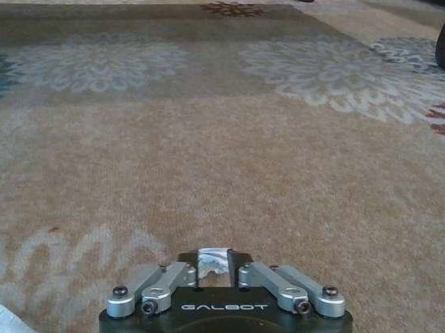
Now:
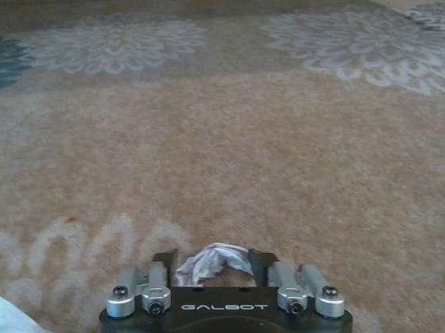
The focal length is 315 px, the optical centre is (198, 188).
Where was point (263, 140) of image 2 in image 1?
[234, 159]
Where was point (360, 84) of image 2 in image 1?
[325, 110]
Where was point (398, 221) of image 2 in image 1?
[349, 234]
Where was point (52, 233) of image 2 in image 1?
[36, 241]
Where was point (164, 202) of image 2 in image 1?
[141, 215]
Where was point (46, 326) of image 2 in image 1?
[30, 325]
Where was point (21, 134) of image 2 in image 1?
[7, 148]
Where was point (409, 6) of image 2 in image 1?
[374, 38]
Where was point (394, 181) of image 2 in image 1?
[348, 199]
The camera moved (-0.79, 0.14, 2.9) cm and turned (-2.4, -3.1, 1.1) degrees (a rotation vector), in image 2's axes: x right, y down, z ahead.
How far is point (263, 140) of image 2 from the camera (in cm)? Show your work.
In image 1: (234, 159)
Lens distortion: small
With the camera's turn undone = (234, 159) rotated by (2.4, 3.1, -1.1) degrees = (251, 144)
Disparity in x = 251 - 263 = -12 px
Pixels from centre = 251 - 198 = 53 px
Depth = (focal length * move right - pixels from centre * move ahead) / disparity = (315 * (-0.79) - 53 * 2.9) / (-12) = (-248.85 - 153.7) / (-12) = -402.55 / (-12) = 33.5 cm
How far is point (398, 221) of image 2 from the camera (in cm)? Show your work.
In image 1: (349, 234)
Lens distortion: small
With the camera's turn undone = (349, 234) rotated by (2.4, 3.1, -1.1) degrees = (370, 219)
Disparity in x = 370 - 398 = -28 px
Pixels from centre = 370 - 198 = 172 px
Depth = (focal length * move right - pixels from centre * move ahead) / disparity = (315 * (-0.79) - 172 * 2.9) / (-28) = (-248.85 - 498.8) / (-28) = -747.65 / (-28) = 26.7 cm
